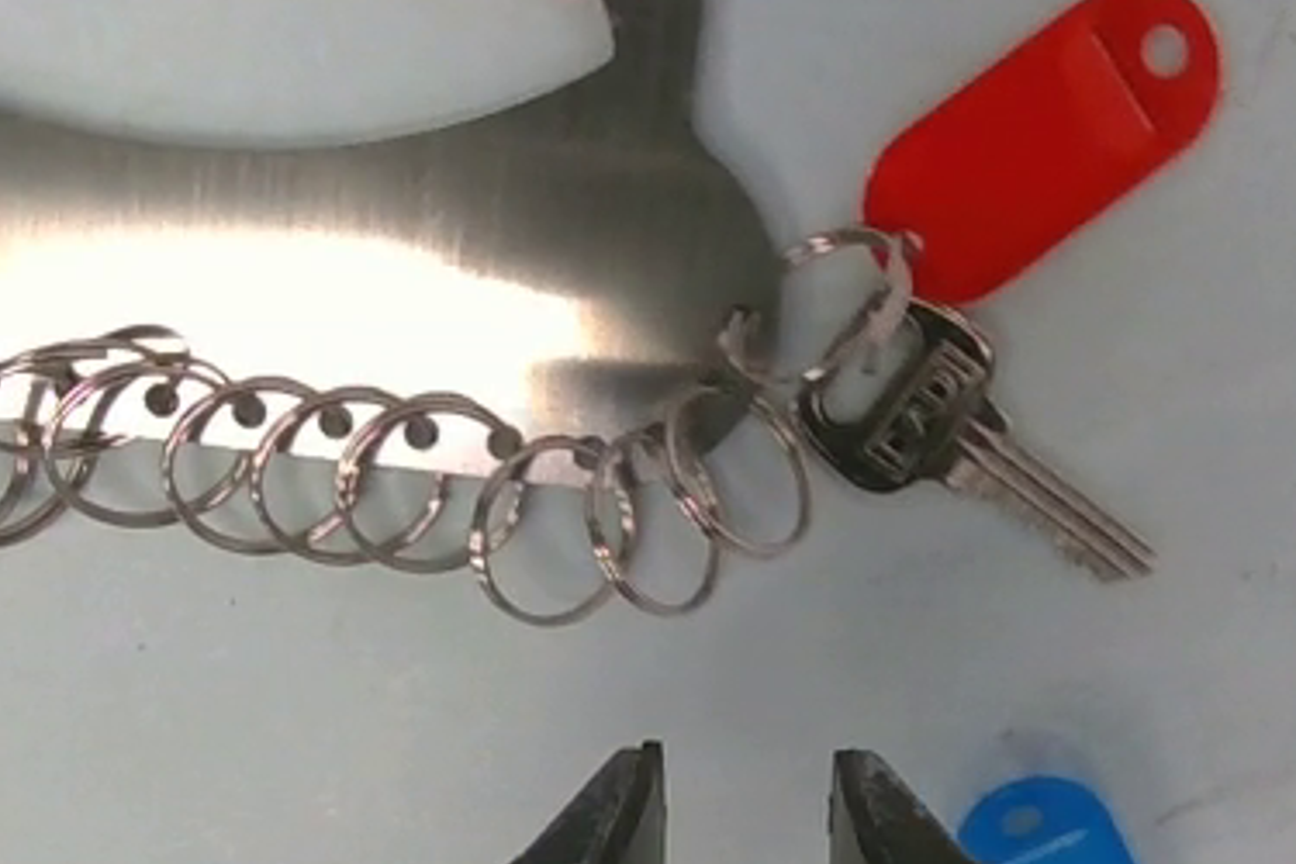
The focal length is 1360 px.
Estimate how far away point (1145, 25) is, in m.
0.159
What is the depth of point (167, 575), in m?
0.166
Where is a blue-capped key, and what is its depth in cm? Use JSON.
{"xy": [1041, 834], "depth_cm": 18.1}
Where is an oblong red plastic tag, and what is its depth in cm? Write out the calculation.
Location: (1111, 91)
Opposite edges: (918, 236), (1205, 20)
Apparent span = sqrt((1205 - 918)^2 + (236 - 20)^2) = 359 px
Physical span ≈ 4.3 cm
Distance = focal length * physical span / apparent span = 1360 * 4.3 / 359 = 16.3 cm
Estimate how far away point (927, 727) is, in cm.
18.4
